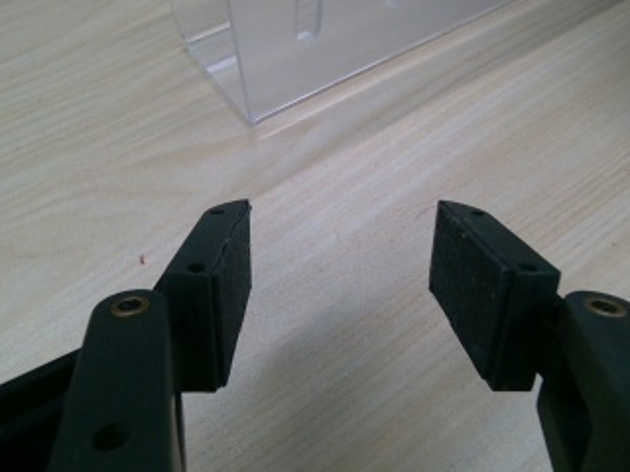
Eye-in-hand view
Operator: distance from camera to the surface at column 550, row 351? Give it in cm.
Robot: About 7.5 centimeters
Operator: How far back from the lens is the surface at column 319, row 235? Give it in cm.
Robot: About 14.9 centimeters
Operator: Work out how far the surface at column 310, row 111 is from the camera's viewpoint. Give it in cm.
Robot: About 17.9 centimeters
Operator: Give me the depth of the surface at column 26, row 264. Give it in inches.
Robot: About 5.7 inches
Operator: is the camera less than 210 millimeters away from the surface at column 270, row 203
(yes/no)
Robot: Yes
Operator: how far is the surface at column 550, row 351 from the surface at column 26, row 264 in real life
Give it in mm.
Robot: About 157 millimeters
